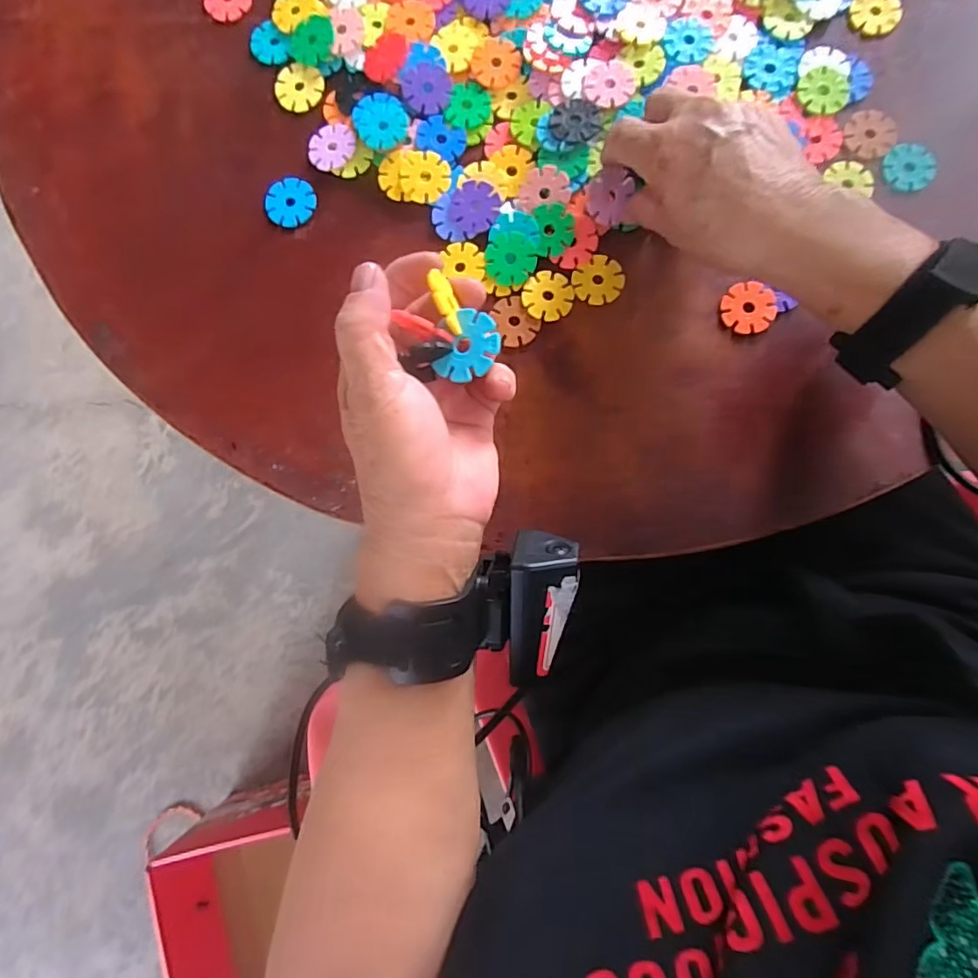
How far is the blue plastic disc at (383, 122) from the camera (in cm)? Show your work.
Edges: (380, 92), (380, 152)
True size ≈ 3.8 cm
Size in pixels = 152 − 92 = 60 px
Focal length ≈ 550 px
Depth = focal length × true size / size in pixels = 550 × 3.8 / 60 = 34.8 cm
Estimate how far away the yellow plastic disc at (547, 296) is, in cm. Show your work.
Edges: (520, 296), (574, 296)
True size ≈ 3.4 cm
Size in pixels = 574 − 520 = 54 px
Depth = focal length × true size / size in pixels = 550 × 3.4 / 54 = 34.6 cm
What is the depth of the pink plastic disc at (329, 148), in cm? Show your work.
Edges: (336, 123), (336, 173)
True size ≈ 3.3 cm
Size in pixels = 173 − 123 = 50 px
Depth = focal length × true size / size in pixels = 550 × 3.3 / 50 = 36.3 cm
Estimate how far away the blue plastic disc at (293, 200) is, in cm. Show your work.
Edges: (263, 203), (317, 203)
True size ≈ 3.5 cm
Size in pixels = 317 − 263 = 54 px
Depth = focal length × true size / size in pixels = 550 × 3.5 / 54 = 35.6 cm
